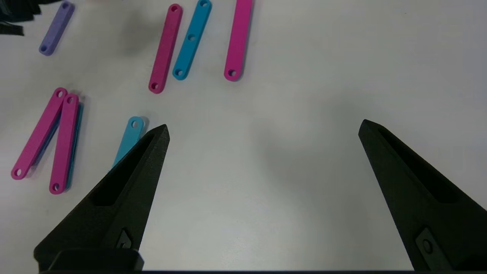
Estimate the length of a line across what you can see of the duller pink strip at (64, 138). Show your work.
Real span: about 12.8 cm
Endpoints: (56, 194), (72, 94)
Span in the image = sqrt((72 - 56)^2 + (194 - 94)^2) = 101 px
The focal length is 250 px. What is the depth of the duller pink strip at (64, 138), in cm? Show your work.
Depth = focal length * real span / span in the image = 250 * 12.8 / 101 = 31.7 cm
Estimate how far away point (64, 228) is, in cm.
6.8
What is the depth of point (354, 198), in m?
0.257
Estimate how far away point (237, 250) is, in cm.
26.3
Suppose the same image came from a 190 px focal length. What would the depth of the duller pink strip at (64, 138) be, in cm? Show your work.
Depth = focal length * real span / span in the image = 190 * 12.8 / 101 = 24.1 cm
